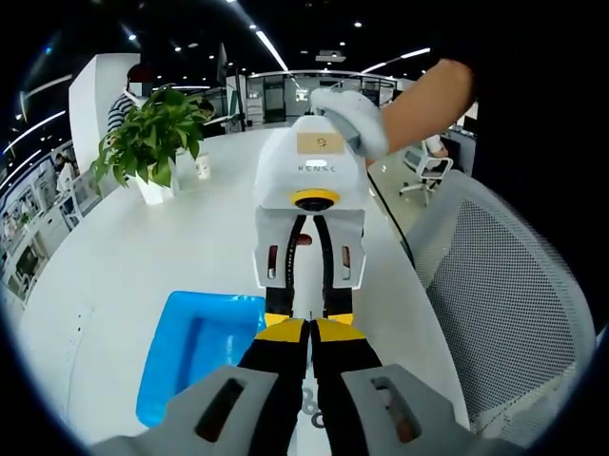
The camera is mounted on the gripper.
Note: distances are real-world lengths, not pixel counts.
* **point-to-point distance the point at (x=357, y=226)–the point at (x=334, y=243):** 0.023 metres
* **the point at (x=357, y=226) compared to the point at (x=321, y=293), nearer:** The point at (x=357, y=226)
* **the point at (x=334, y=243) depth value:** 0.157 metres
